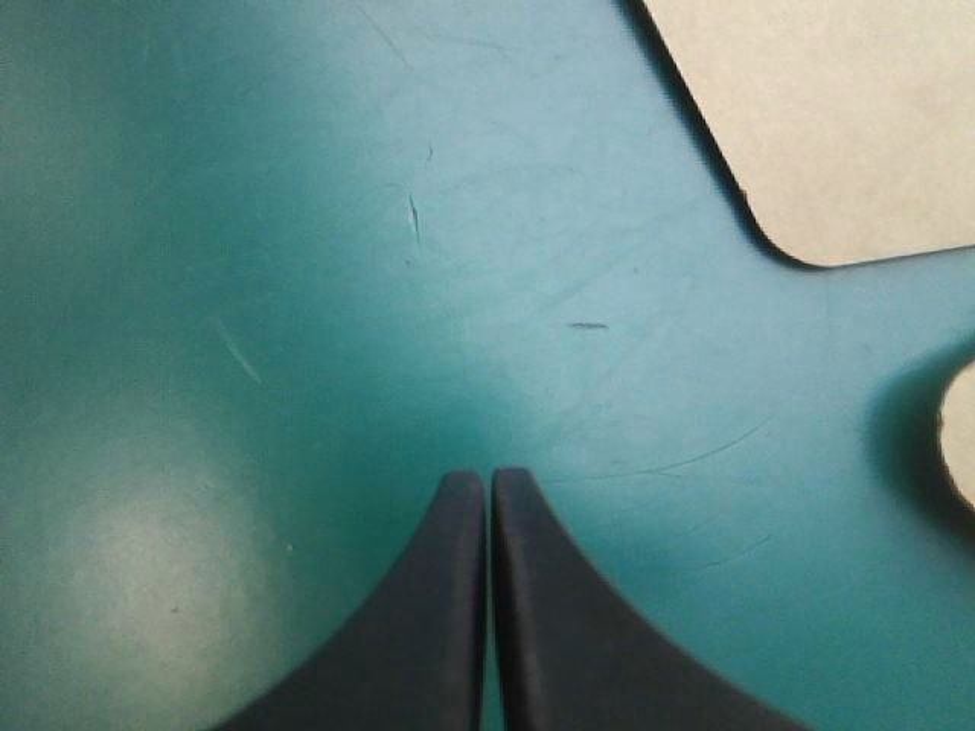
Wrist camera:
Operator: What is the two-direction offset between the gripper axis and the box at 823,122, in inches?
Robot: right 3.3, then up 2.1
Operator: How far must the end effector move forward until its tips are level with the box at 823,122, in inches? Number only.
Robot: 3.7
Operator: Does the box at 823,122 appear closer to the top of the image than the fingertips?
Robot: yes
